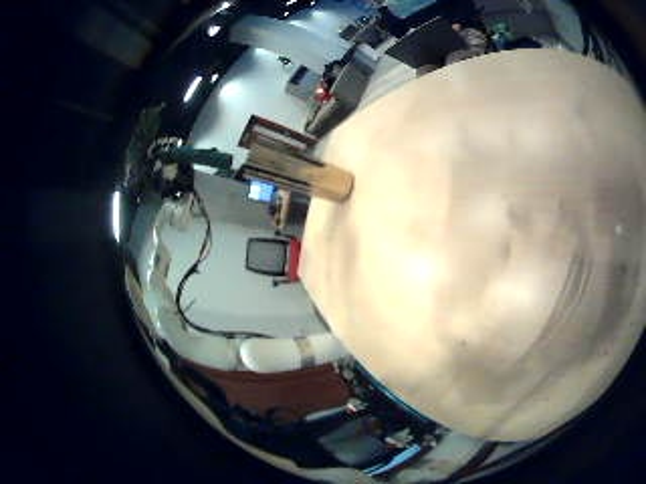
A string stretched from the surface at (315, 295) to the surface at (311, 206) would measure 38.8 cm.
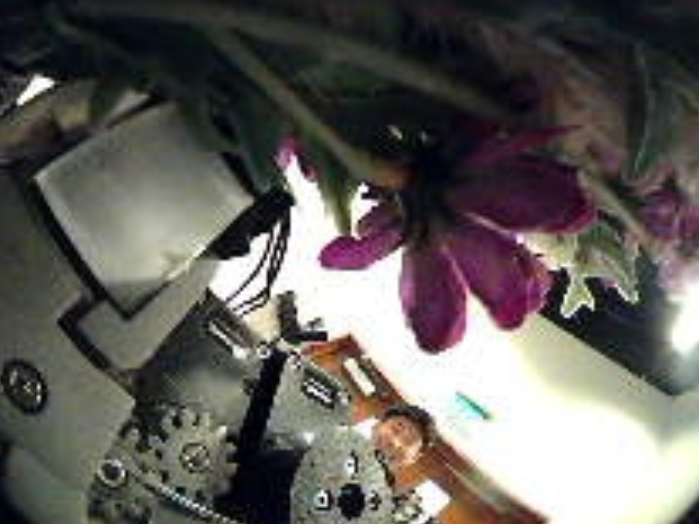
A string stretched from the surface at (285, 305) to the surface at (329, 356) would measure 50.8 cm.
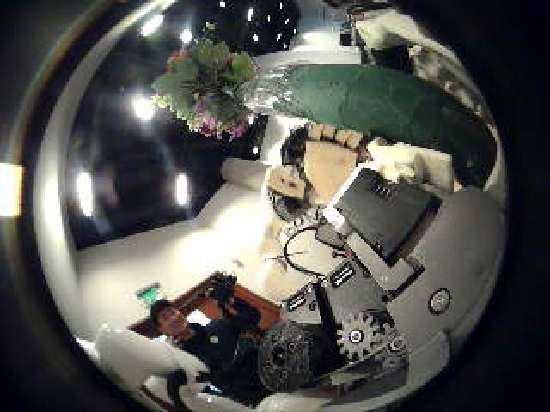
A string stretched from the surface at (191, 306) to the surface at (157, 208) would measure 200.0 cm.
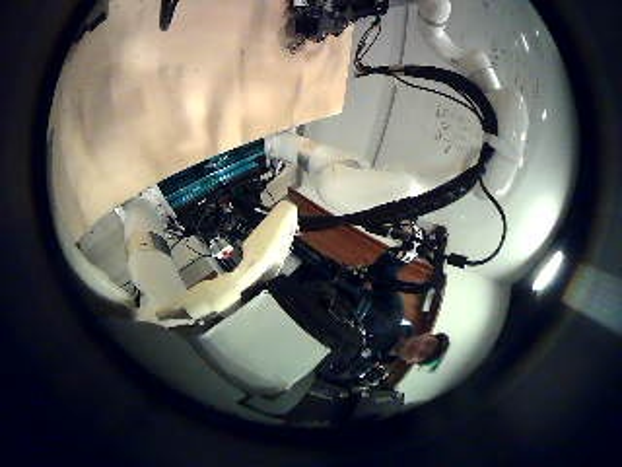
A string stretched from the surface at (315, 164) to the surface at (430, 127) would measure 92.1 cm.
